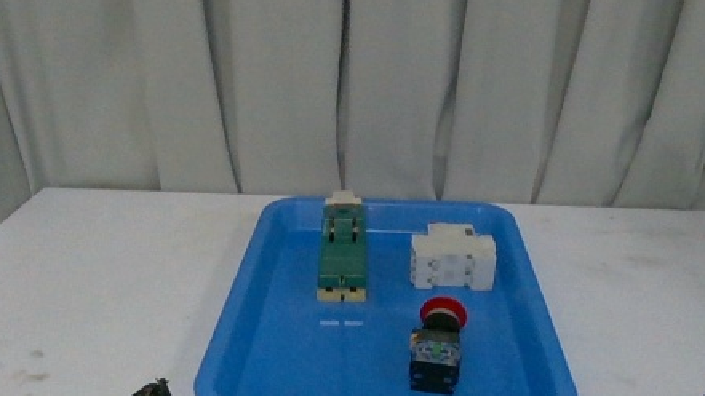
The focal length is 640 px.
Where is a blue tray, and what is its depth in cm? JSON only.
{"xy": [293, 358], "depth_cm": 50.5}
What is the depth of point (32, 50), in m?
0.66
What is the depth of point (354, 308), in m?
0.56
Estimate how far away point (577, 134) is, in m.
0.69
